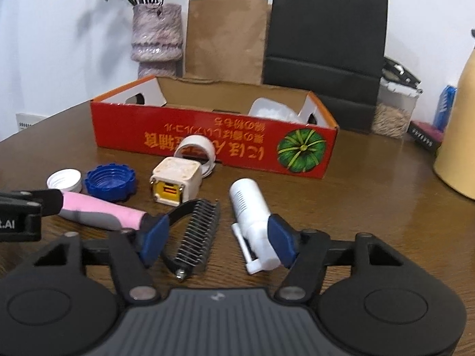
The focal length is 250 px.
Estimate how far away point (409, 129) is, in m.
0.505
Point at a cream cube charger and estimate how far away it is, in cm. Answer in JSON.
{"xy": [175, 182], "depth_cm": 23.3}
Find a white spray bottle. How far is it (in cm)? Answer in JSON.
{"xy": [251, 208], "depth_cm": 21.0}
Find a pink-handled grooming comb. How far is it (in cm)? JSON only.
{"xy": [85, 210], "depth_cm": 19.8}
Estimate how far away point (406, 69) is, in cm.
46.2
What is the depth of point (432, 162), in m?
0.395
